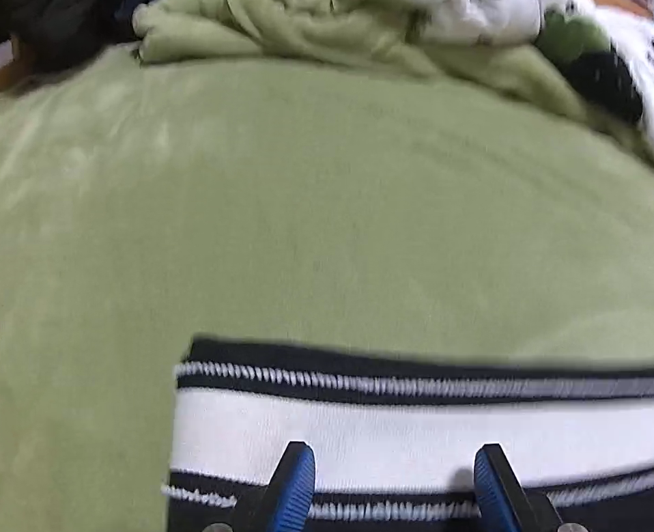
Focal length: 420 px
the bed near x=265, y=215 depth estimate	27.0 cm
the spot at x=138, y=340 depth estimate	19.3 cm
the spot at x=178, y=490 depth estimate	11.4 cm
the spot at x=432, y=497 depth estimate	11.1 cm
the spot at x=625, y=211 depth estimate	35.2 cm
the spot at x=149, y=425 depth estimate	16.0 cm
